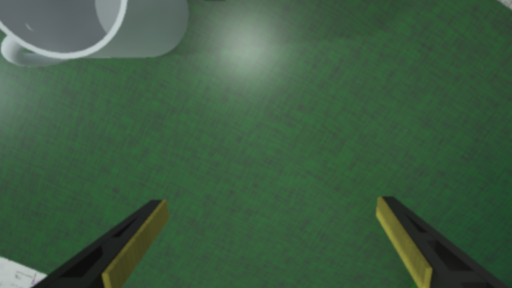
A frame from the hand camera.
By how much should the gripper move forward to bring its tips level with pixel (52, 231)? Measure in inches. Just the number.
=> 7.2
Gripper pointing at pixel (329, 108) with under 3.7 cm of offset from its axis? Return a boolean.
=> False
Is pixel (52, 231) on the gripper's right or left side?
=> left
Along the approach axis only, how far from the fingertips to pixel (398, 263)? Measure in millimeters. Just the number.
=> 182
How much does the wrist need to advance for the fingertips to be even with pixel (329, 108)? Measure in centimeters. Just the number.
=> 18.2
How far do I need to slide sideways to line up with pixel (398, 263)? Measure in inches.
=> 5.8 right
